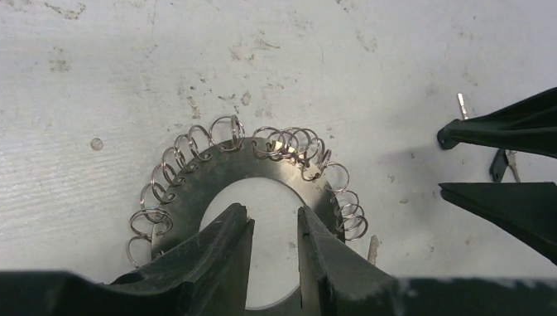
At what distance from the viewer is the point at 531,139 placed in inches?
8.11

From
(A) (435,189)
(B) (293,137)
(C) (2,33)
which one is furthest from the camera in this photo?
(A) (435,189)

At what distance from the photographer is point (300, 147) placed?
0.877 feet

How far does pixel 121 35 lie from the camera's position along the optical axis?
21.6 centimetres

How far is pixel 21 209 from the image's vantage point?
17.7 centimetres

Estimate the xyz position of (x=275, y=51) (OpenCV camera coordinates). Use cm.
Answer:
(-0.2, -7.9, 27.1)

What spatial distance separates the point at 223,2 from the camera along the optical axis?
256 millimetres

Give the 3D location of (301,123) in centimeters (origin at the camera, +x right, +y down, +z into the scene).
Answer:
(1.8, -2.6, 27.2)

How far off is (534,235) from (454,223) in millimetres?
127

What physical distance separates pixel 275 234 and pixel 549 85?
48.9cm

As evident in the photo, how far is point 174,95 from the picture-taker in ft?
0.74

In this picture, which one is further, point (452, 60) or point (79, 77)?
point (452, 60)

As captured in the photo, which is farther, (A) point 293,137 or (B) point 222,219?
(A) point 293,137

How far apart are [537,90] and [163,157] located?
1.651 feet

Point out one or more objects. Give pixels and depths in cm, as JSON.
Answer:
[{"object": "tiny key", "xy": [504, 164], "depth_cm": 40.1}]

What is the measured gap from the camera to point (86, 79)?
203mm

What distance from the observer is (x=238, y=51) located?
255 mm

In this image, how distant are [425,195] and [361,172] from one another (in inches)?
3.16
